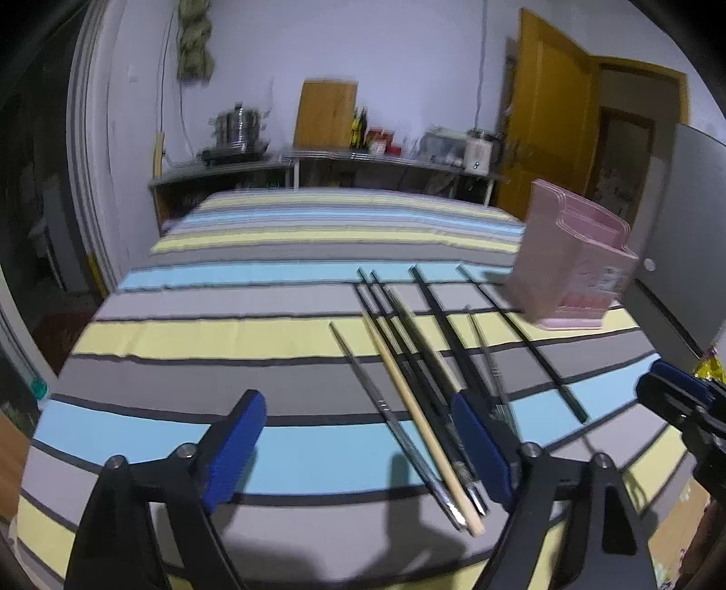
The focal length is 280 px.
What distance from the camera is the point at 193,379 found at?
0.175m

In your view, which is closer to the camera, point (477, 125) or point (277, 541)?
point (277, 541)

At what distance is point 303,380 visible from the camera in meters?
0.188

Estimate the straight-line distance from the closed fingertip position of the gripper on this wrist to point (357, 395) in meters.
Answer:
0.056

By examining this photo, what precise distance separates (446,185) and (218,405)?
68.41 inches

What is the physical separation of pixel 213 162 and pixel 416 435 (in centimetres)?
139.8

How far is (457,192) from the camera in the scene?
159.7 centimetres

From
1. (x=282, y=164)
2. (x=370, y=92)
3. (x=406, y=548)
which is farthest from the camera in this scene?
(x=370, y=92)

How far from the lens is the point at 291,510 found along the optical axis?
118 mm

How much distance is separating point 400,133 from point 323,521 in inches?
71.45

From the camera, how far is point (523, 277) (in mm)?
276

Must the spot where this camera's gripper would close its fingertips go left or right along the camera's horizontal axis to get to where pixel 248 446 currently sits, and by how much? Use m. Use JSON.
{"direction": "left", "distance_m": 0.038}

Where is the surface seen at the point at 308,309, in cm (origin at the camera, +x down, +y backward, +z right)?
(-0.6, -24.8, -4.6)

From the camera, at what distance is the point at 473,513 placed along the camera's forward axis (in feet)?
0.391

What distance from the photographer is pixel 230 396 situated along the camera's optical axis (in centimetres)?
16.9

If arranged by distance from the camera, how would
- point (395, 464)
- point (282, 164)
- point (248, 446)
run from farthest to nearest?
1. point (282, 164)
2. point (395, 464)
3. point (248, 446)

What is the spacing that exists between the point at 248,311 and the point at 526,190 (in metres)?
1.778

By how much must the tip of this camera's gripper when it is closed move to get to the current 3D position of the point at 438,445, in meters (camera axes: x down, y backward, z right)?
(0.045, -0.024, 0.049)

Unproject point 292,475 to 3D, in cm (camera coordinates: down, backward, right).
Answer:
(8.9, -13.5, -3.7)

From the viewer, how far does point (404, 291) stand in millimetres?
285

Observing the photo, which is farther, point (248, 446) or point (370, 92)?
point (370, 92)

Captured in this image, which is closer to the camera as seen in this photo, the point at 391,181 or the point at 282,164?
the point at 282,164

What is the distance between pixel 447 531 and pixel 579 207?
380 mm

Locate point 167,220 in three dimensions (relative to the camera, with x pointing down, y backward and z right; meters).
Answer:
(-0.509, -1.160, -1.020)

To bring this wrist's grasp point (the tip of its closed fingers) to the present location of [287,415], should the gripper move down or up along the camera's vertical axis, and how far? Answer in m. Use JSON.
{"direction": "down", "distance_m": 0.028}

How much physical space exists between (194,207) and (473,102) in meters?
1.803

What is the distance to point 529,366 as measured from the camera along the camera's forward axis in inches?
8.32
